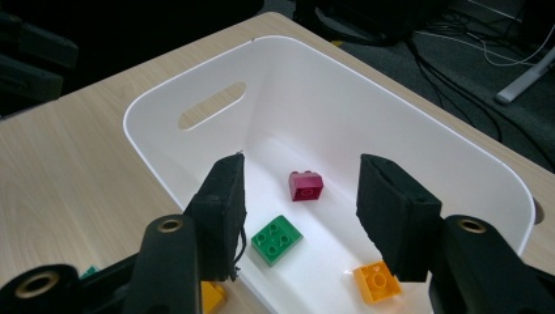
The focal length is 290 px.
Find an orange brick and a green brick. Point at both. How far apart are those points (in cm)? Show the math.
Orange brick: pixel (377, 280), depth: about 26.6 cm
Green brick: pixel (276, 240), depth: about 28.6 cm
Offset in the image plane: about 10.0 cm
Depth offset = 28.6 - 26.6 = 2.0 cm
Straight-line distance = sqrt(offset in the image plane^2 + depth offset^2) = sqrt(10.0^2 + 2.0^2) = 10.2 cm
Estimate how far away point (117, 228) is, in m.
0.309
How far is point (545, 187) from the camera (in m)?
0.366
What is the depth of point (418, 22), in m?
1.659
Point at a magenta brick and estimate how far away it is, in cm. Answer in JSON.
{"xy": [305, 185], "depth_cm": 30.9}
